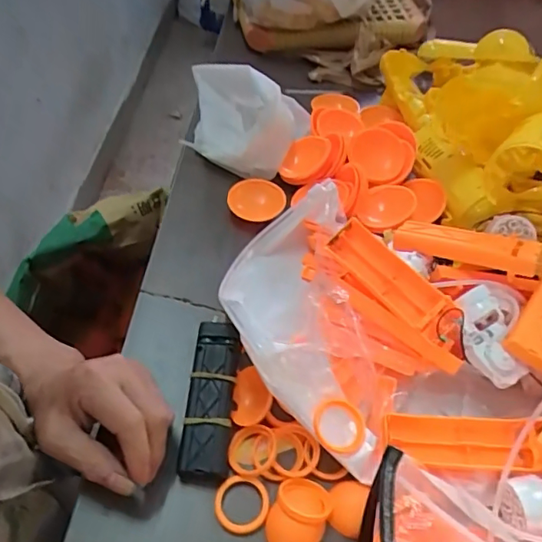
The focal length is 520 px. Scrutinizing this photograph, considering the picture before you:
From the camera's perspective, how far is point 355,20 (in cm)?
67.8

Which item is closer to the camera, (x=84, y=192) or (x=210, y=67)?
(x=210, y=67)

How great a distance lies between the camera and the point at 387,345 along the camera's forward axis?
39.3cm

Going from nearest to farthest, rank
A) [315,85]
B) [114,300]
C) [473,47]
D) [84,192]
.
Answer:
[473,47] < [315,85] < [114,300] < [84,192]

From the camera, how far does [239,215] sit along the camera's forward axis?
1.605 ft

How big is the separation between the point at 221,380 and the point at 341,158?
260mm

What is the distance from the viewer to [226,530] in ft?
1.08

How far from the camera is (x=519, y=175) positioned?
514 mm

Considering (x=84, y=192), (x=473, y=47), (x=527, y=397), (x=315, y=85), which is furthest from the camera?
(x=84, y=192)

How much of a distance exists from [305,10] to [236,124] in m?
0.24

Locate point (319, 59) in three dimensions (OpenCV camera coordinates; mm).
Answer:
(62, -271, 665)

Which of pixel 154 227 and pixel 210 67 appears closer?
pixel 210 67

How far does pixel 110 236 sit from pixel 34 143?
66.2cm

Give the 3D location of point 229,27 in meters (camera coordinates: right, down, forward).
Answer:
(-0.061, -0.356, 0.758)

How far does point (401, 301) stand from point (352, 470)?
0.405 feet

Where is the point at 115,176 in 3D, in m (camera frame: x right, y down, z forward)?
(-0.472, -0.288, 1.577)

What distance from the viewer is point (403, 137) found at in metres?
0.53

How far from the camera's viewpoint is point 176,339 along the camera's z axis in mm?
412

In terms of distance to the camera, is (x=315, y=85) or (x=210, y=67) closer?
(x=210, y=67)

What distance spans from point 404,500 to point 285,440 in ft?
0.30

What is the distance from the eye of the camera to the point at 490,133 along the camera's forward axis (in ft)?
1.68

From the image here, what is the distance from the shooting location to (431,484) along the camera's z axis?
0.32m

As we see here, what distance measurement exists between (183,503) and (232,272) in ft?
0.58
